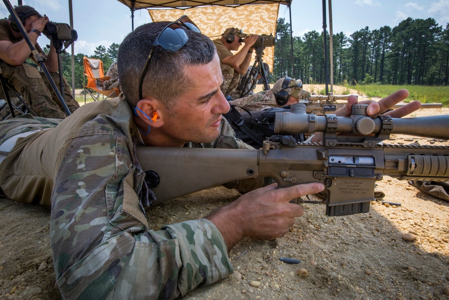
### The boonie hat near [291, 88] is how far from the camera?
2.30 metres

